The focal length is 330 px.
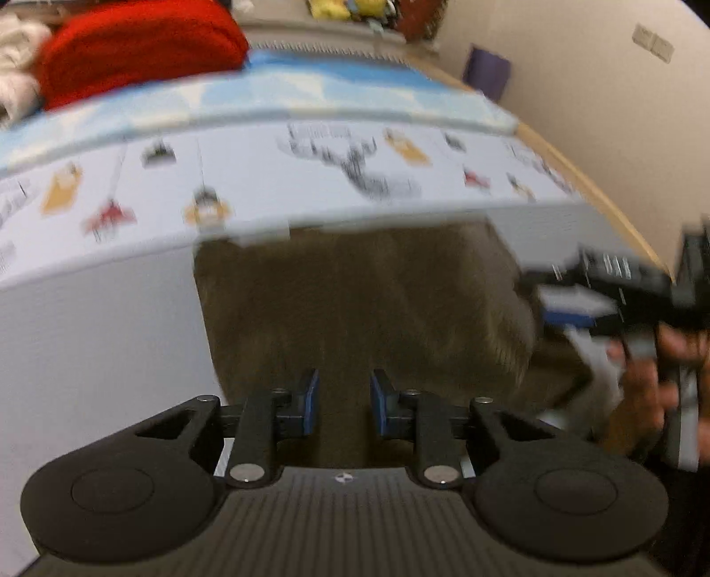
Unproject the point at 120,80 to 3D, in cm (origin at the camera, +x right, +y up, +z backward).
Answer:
(-55.9, 53.3, -53.6)

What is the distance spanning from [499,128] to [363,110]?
1.527ft

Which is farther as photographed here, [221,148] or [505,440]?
[221,148]

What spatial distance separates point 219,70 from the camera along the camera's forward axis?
0.653 metres

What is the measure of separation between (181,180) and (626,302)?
1.685ft

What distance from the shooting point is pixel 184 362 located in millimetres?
237

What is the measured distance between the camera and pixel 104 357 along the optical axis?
218 mm

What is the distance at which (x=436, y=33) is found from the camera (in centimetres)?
116.9

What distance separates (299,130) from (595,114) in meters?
1.184

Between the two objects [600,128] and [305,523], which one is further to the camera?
[600,128]

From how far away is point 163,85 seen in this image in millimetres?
587

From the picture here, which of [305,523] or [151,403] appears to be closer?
[305,523]

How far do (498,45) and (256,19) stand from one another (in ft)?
3.578

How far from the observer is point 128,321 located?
0.808 ft

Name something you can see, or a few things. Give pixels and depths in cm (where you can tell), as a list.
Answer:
- grey bed cover (89, 333): 22.7 cm
- brown corduroy pants (364, 302)
- red folded garment (138, 45)
- printed sheet (266, 178): 42.1 cm
- wall (577, 111): 93.5 cm

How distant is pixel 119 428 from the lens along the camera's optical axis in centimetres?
18.8

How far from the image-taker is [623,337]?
22.7 centimetres

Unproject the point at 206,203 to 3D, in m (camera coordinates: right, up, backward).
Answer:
(-0.171, 0.112, -0.364)
